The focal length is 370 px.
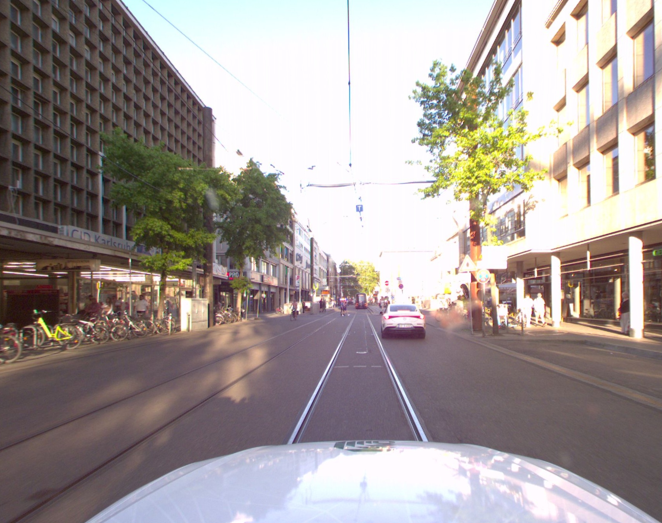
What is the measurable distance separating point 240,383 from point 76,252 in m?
12.0

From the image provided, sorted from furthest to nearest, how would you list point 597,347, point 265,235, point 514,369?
point 265,235 → point 597,347 → point 514,369

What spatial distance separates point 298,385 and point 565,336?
38.6 feet

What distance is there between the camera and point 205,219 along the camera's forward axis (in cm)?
2257

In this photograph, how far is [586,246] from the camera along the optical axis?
16702 mm

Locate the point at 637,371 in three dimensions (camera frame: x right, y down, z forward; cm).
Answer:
(662, 233, 738)

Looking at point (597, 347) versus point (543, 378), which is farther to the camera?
point (597, 347)

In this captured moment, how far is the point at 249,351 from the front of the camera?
12156mm

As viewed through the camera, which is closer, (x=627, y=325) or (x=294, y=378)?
(x=294, y=378)

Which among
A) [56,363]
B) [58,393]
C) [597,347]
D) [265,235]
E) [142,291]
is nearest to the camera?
[58,393]

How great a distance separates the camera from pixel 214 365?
9.46 m

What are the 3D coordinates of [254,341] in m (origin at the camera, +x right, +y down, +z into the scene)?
(-3.00, 3.20, 14.96)

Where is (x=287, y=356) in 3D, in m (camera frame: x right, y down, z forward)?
(-1.20, 2.71, 10.60)

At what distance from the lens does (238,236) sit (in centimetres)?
2645

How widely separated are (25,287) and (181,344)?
13.7m

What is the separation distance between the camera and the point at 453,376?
726cm

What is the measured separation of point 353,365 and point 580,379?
15.7ft

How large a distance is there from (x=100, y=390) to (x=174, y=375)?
162cm

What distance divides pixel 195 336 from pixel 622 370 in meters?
15.4

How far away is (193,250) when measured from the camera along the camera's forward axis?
1942cm

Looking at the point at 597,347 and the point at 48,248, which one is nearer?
the point at 597,347

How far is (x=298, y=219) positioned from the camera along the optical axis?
61.4 ft

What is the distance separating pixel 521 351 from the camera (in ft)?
36.2
